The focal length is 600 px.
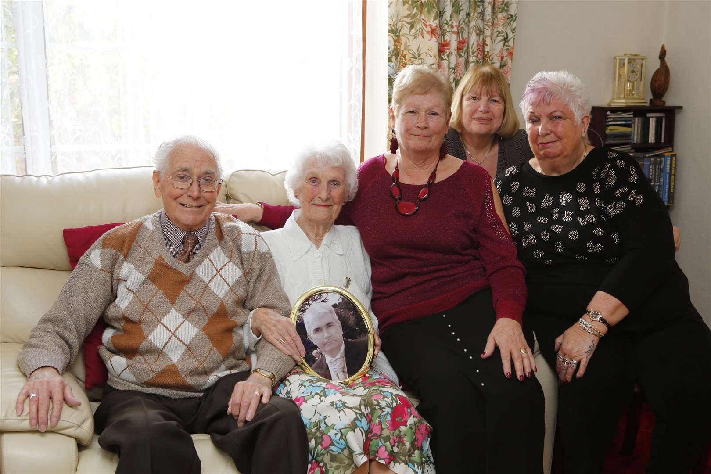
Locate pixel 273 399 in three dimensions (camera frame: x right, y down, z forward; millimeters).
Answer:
(-222, 438, 1629)

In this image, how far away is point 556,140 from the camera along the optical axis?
209 cm

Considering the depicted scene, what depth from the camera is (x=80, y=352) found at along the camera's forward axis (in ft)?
6.13

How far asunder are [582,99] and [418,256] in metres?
0.80

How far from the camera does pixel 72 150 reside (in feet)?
9.36

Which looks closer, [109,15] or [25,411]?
[25,411]

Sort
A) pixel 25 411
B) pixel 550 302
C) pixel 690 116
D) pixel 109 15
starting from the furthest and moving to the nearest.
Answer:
pixel 690 116 > pixel 109 15 > pixel 550 302 > pixel 25 411

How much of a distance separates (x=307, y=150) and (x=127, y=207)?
67 centimetres

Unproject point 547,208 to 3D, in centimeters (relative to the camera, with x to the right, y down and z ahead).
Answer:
(68, -10, 213)

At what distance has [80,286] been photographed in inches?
67.5

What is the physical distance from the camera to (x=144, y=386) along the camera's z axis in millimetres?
1704

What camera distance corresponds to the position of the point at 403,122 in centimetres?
209

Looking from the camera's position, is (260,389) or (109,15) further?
(109,15)

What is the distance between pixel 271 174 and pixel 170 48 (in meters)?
0.97

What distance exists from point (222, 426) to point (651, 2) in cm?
365

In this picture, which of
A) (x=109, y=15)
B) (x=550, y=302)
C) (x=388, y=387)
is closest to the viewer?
(x=388, y=387)

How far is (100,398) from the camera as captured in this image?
1852 millimetres

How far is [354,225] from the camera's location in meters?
2.22

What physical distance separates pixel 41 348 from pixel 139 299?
0.91ft

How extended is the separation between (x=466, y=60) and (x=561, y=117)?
128cm

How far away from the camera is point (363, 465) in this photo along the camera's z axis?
162cm

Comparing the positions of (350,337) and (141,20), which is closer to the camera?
(350,337)

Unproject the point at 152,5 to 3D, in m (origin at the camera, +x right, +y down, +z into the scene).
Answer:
(-0.95, -1.09, 2.85)
